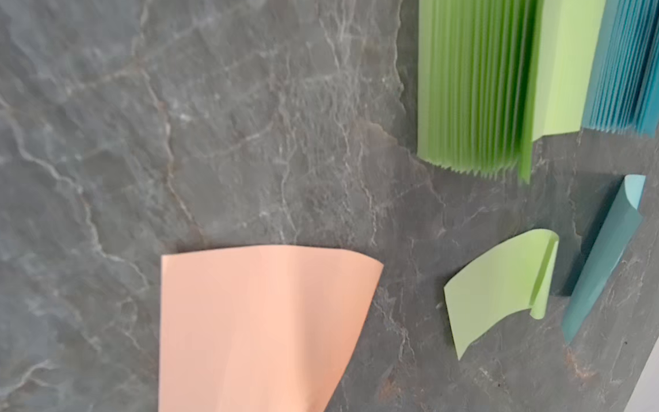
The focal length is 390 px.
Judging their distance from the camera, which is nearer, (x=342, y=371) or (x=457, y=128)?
(x=457, y=128)

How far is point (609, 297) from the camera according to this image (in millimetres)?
251

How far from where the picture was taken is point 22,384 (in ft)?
0.399

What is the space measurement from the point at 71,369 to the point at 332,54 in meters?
0.119

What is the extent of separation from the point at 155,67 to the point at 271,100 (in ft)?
0.097

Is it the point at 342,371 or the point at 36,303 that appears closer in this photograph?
the point at 36,303

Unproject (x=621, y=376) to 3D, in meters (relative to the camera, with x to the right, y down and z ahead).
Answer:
(0.278, 0.151, 0.321)

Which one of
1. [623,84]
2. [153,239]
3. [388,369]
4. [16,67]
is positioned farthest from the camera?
[388,369]

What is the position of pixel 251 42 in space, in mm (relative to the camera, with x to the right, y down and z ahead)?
(-20, -40, 113)

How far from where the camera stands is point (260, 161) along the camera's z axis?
124 mm

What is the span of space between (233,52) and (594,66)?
0.136 m

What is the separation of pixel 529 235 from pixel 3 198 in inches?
7.80

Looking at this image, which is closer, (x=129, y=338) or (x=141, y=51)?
(x=141, y=51)

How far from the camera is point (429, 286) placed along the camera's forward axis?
17.3 centimetres

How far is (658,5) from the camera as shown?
5.30 inches

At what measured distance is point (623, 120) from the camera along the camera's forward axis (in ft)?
0.486

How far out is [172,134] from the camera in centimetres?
11.3

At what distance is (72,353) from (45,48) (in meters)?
0.079

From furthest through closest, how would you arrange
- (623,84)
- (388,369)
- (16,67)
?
(388,369) → (623,84) → (16,67)

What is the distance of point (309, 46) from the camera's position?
11.8 centimetres

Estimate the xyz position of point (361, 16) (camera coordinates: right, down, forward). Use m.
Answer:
(0.011, -0.052, 0.120)

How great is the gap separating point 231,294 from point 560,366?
25.1cm

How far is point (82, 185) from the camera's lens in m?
0.110
